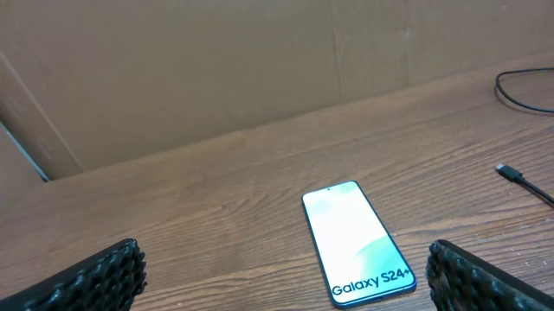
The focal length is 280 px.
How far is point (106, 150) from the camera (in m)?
0.673
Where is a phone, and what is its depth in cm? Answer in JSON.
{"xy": [368, 272], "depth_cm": 25.4}
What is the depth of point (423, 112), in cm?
49.5
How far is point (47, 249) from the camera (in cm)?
42.1
